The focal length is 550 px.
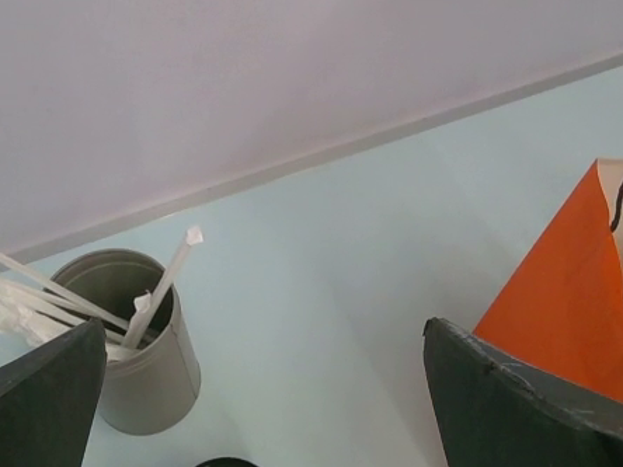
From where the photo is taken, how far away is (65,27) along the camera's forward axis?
467 millimetres

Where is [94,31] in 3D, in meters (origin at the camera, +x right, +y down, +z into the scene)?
(-0.192, -0.179, 0.482)

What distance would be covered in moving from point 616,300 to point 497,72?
22.10 inches

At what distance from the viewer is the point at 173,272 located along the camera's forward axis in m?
0.40

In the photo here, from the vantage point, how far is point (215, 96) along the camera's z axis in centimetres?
59.5

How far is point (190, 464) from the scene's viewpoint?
0.48 m

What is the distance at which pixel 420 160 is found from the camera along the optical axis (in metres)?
0.72

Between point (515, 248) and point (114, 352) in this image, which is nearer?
point (114, 352)

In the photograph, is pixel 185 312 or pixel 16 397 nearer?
pixel 16 397

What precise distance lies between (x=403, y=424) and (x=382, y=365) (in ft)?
0.20

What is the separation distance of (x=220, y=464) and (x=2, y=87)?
1.244 ft

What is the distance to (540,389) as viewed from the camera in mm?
96

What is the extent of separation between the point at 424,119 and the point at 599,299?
0.50 metres

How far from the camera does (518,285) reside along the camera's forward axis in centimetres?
43.9

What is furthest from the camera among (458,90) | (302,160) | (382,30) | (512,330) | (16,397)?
(458,90)

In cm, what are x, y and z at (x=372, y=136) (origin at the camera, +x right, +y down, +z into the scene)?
(8.0, -12.9, 75.3)

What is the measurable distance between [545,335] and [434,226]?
0.29 metres

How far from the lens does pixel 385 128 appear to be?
761 millimetres

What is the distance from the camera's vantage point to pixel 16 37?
0.45m

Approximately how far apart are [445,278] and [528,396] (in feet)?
1.75

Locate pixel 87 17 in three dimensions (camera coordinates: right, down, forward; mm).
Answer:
(-194, -187, 470)

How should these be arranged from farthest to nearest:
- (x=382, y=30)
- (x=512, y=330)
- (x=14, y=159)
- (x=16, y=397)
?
(x=382, y=30), (x=14, y=159), (x=512, y=330), (x=16, y=397)
